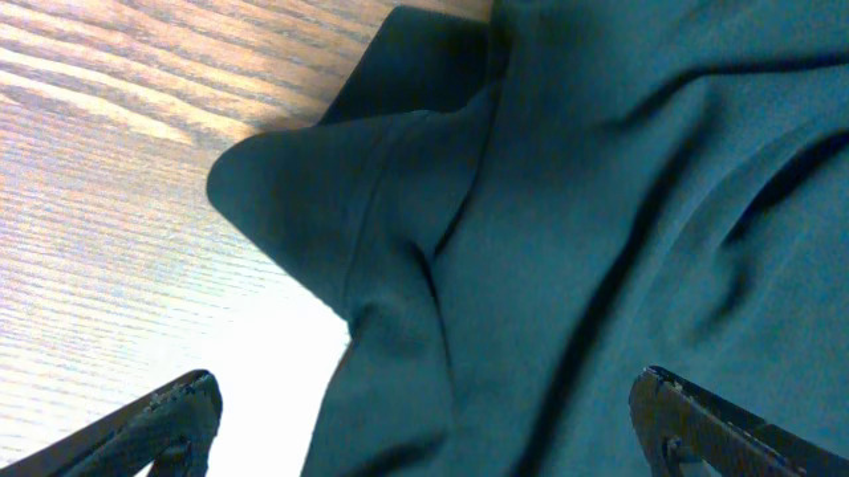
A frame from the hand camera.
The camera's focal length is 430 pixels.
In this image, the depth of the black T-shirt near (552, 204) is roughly 21.4 centimetres.
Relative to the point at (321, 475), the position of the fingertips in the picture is higher.
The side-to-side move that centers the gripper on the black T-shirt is 6.2 centimetres right.
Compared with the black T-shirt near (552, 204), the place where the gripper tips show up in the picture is lower.
